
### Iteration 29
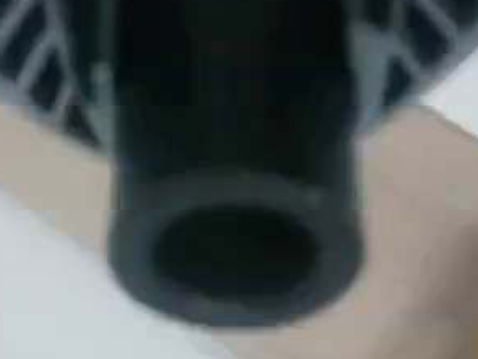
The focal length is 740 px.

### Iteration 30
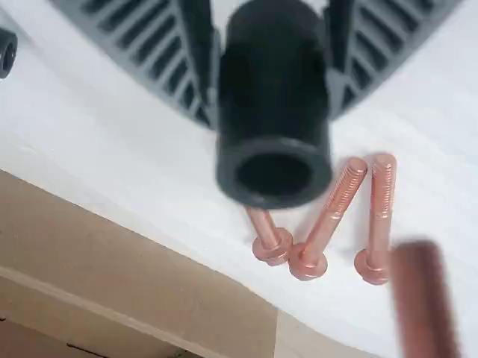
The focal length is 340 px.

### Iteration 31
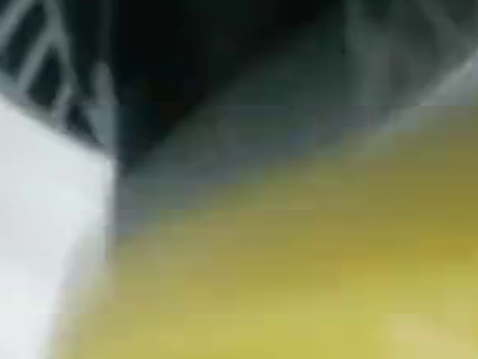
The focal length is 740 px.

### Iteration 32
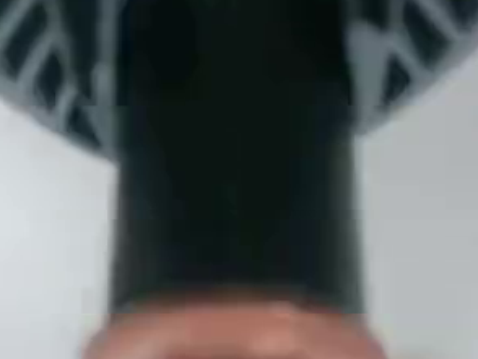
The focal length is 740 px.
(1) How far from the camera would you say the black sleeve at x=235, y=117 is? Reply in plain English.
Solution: Roughly 2.8 in from the viewpoint.
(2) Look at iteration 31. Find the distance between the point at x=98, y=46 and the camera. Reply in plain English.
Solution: 3.4 in from the camera.
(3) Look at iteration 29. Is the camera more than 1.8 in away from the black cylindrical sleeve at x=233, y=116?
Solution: Yes.
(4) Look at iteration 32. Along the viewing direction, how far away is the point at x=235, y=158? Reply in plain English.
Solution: Somewhere near 2.8 in.
